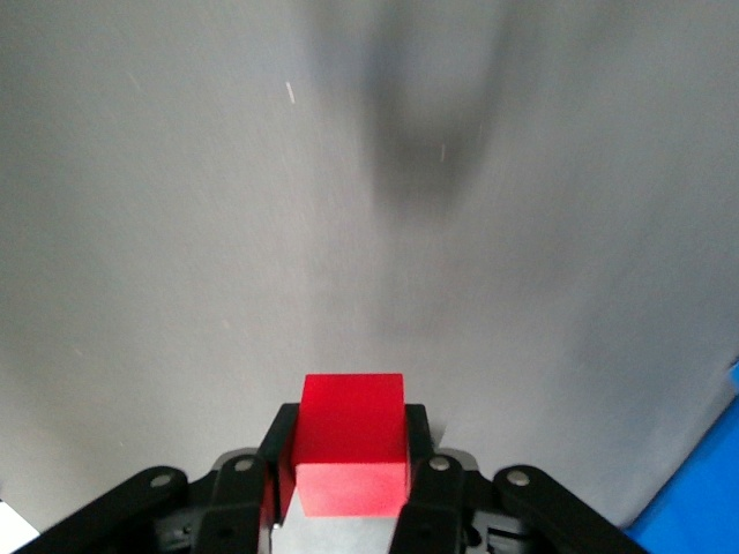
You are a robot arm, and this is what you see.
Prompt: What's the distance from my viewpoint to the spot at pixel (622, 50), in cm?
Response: 17.4 centimetres

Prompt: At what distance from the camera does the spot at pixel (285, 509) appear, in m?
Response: 0.136 metres

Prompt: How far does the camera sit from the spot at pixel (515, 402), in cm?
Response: 31.6 centimetres

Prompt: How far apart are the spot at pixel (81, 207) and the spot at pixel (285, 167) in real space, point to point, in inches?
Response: 4.2 inches

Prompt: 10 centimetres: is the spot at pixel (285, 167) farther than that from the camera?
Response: Yes

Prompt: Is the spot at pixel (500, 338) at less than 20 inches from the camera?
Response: Yes

